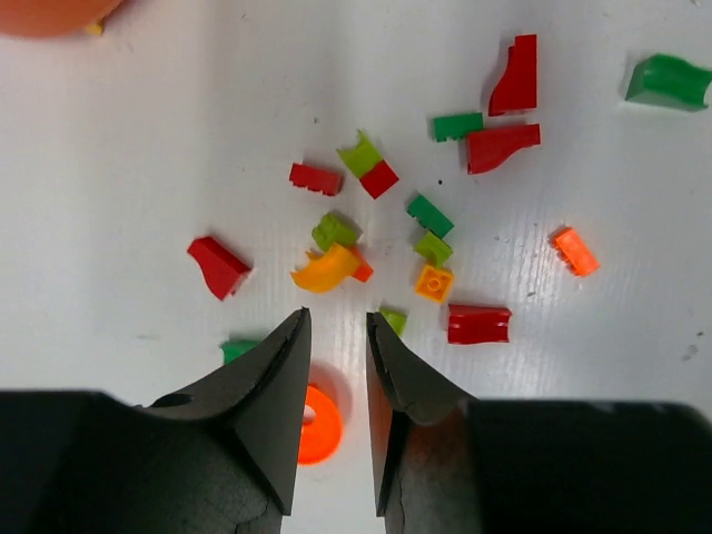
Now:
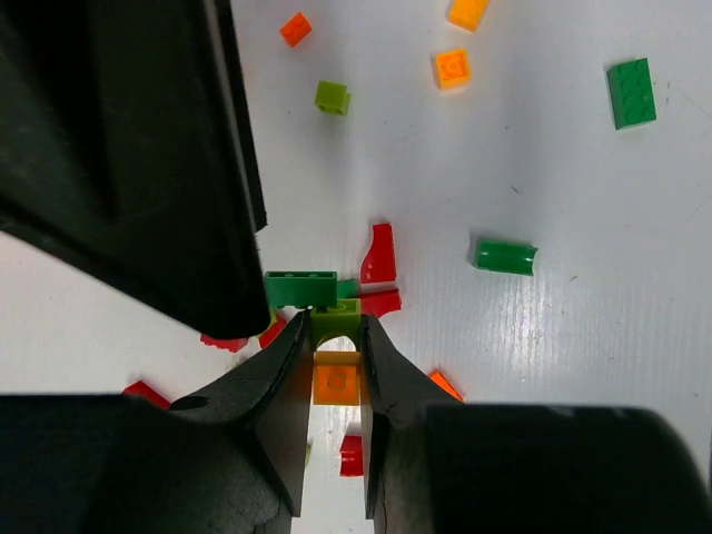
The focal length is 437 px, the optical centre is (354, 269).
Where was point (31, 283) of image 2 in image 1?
[83, 117]
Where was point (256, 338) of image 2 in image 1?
[351, 187]
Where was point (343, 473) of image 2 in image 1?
on the gripper
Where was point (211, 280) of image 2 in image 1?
moved
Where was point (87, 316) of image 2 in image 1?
[148, 158]
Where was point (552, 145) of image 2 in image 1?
out of view
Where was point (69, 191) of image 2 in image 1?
moved
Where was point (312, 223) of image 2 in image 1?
[429, 44]
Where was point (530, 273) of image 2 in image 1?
[702, 106]
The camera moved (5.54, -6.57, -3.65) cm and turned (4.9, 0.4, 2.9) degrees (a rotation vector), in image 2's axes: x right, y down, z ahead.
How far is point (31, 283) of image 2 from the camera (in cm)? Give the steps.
Same point in image 1: (83, 117)
Lens distortion: small
Corrected for the turn = (83, 117) rotated by (-4.9, -0.4, -2.9) degrees = (79, 171)
Shift in y = 171 - 283 = -112 px
Pixels from centre = 171 - 269 = -98 px
Depth = (focal length * move down - pixels from centre * move ahead) / shift = (437 * (-6.57) - (-98) * (-3.65)) / (-112) = (-2871.09 - 357.7) / (-112) = -3228.79 / (-112) = 28.8 cm
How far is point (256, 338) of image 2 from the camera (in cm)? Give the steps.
Same point in image 1: (351, 187)
Lens distortion: small
Corrected for the turn = (351, 187) rotated by (-4.9, -0.4, -2.9) degrees = (345, 225)
Shift in y = 225 - 338 = -113 px
Pixels from centre = 225 - 269 = -44 px
Depth = (focal length * move down - pixels from centre * move ahead) / shift = (437 * (-6.57) - (-44) * (-3.65)) / (-113) = (-2871.09 - 160.6) / (-113) = -3031.69 / (-113) = 26.8 cm
